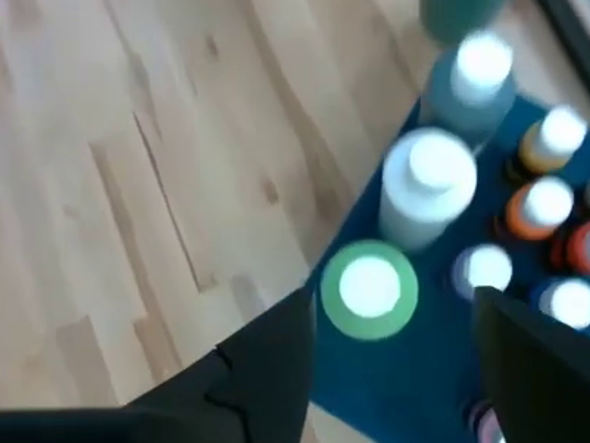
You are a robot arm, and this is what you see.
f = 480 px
Relative to the camera, the spot at pixel (x=75, y=13) sits at a depth of 46.1 cm.
The spot at pixel (x=571, y=71) appears at a camera distance of 38.3 cm.
From the small bottles located at (x=542, y=206) to the spot at pixel (x=75, y=13) it is 42.9 cm.
Between the small bottles located at (x=542, y=206) and the spot at pixel (x=0, y=165), the more distant from the lens is the spot at pixel (x=0, y=165).
